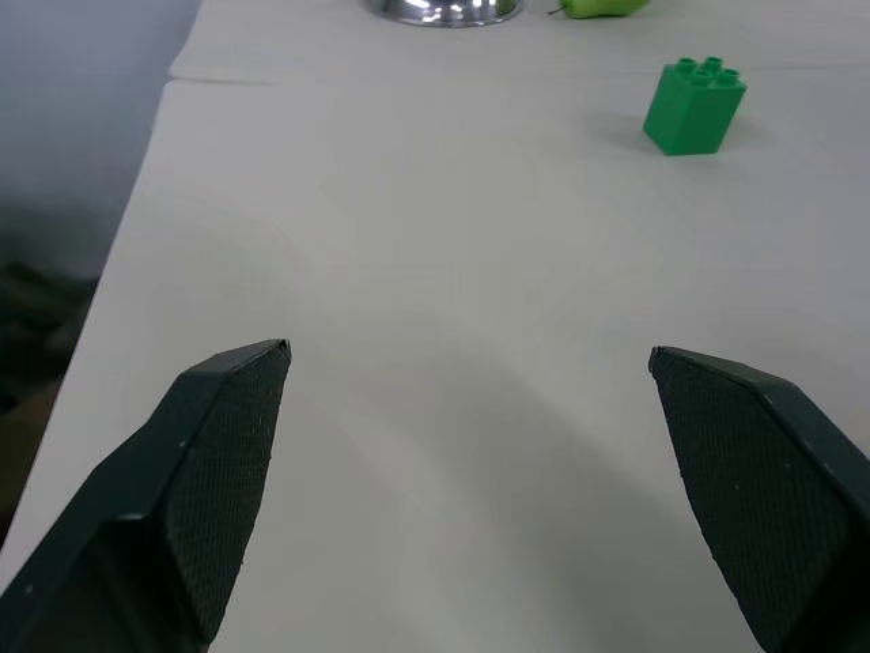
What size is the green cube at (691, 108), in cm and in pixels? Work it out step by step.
Actual span: about 5.0 cm
Edges: (671, 154), (714, 57)
Span in pixels = sqrt((714 - 671)^2 + (154 - 57)^2) = 106 px
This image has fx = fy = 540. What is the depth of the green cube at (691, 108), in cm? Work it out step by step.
Distance = focal length * actual span / span in pixels = 540 * 5.0 / 106 = 25.5 cm
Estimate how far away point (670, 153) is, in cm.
27.1
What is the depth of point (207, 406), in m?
0.07
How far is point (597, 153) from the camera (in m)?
0.26
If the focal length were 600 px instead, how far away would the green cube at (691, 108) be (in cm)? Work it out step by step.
Distance = focal length * actual span / span in pixels = 600 * 5.0 / 106 = 28.3 cm
